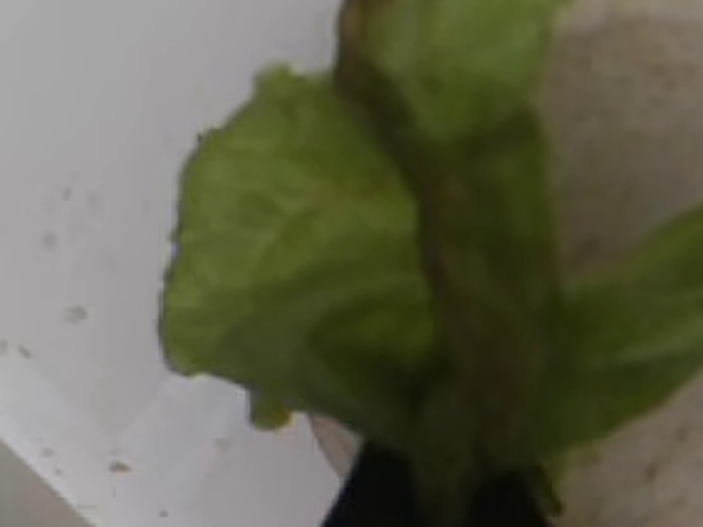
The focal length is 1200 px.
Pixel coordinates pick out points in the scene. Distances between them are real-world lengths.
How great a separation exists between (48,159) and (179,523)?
63 mm

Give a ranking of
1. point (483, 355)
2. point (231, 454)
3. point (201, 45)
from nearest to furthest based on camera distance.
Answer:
1. point (483, 355)
2. point (201, 45)
3. point (231, 454)

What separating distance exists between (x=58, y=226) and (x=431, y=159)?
0.297ft

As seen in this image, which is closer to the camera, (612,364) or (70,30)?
(612,364)

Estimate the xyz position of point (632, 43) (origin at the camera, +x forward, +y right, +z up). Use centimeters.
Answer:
(13.4, 3.2, 2.5)

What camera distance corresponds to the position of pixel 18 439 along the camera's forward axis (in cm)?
20.2

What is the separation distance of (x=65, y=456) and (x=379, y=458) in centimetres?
10.2

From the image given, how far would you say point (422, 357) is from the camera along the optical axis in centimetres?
11.1

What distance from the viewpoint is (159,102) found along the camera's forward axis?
0.170 metres

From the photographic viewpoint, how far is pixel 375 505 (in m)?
0.102

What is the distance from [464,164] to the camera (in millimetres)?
107

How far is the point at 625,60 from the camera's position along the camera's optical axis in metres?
0.135

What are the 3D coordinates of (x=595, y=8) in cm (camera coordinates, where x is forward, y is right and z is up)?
(13.3, 2.7, 2.9)

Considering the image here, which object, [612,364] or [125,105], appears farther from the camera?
[125,105]

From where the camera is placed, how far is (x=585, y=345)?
0.362 feet

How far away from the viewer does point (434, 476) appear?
0.354ft

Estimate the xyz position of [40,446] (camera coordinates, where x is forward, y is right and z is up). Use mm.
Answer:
(201, -50, -29)

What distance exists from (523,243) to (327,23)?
61 mm

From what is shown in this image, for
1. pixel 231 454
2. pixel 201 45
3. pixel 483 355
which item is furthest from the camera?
pixel 231 454

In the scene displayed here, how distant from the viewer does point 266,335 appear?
0.373 feet

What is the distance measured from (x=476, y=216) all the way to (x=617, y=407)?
2.2cm

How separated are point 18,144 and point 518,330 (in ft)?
0.320
